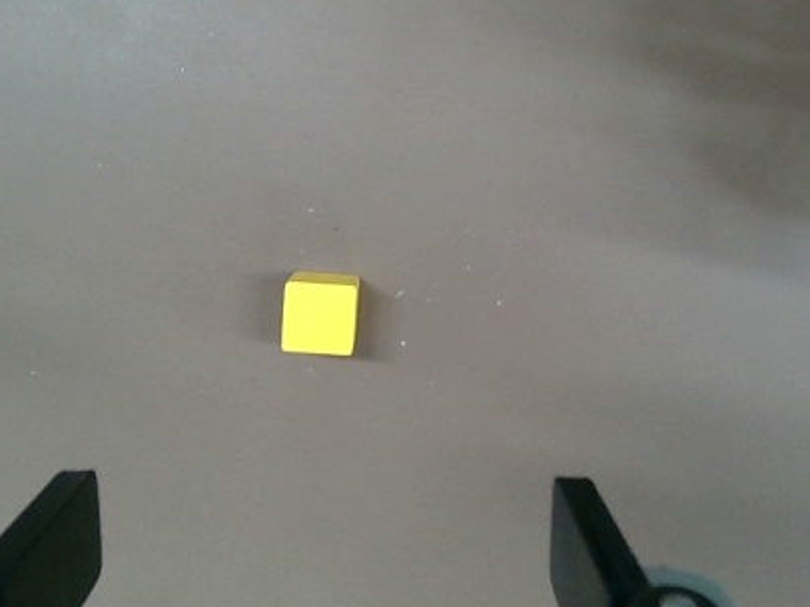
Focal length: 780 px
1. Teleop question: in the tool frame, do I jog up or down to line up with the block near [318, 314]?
down
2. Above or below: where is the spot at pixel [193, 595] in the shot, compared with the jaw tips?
below
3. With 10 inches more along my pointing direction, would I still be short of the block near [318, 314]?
yes
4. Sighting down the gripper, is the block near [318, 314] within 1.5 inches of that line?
no
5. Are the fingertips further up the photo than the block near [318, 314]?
no
